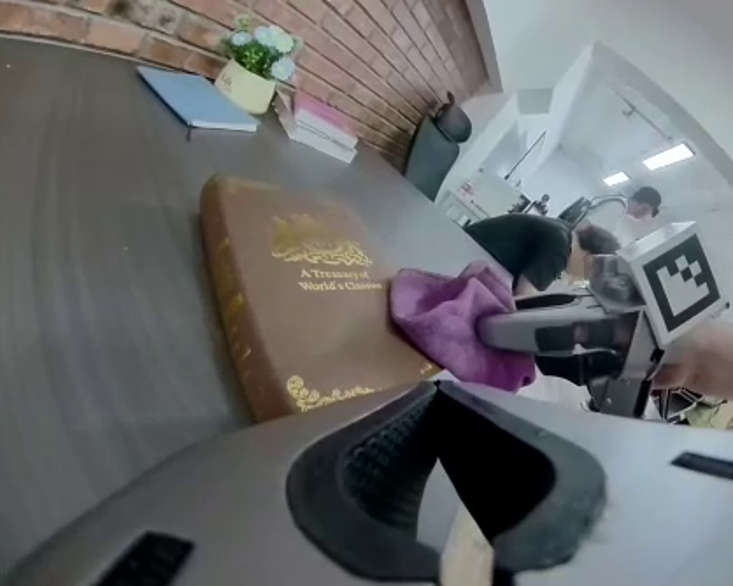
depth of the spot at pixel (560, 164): 135.7in
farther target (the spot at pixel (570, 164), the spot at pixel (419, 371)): the spot at pixel (570, 164)
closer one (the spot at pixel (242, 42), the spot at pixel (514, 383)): the spot at pixel (514, 383)
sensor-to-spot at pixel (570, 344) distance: 6.1in
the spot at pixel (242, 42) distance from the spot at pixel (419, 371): 23.9in
